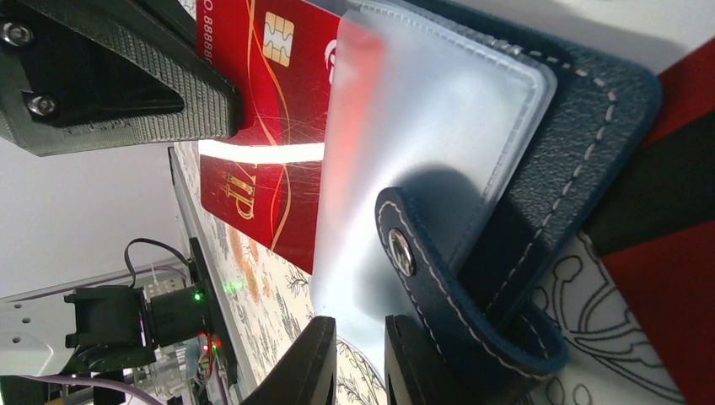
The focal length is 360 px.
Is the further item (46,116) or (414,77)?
(46,116)

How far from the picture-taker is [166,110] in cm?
10.9

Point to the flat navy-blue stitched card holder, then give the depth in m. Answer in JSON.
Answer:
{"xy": [583, 110], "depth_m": 0.049}

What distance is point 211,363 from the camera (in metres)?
0.48

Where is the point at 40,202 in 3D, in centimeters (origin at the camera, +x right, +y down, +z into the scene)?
(-51.7, -0.6, 58.1)

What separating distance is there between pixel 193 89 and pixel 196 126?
0.01m

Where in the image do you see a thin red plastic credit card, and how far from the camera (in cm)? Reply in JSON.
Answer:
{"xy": [252, 101], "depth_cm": 10.3}

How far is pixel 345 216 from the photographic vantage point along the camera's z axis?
98 mm

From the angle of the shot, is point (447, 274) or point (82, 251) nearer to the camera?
point (447, 274)

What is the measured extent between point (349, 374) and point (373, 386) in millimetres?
19

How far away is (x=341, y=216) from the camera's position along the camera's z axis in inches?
3.90

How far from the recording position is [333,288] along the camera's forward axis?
0.11m

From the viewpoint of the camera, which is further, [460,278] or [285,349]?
[285,349]

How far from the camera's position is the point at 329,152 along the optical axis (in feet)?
0.31

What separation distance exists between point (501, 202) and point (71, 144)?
0.434 ft

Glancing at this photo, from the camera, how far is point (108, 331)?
0.37 m

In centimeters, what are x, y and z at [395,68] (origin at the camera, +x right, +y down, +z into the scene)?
(0.7, -2.7, 7.2)

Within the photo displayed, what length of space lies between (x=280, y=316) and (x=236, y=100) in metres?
0.15

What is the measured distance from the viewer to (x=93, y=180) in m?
0.60
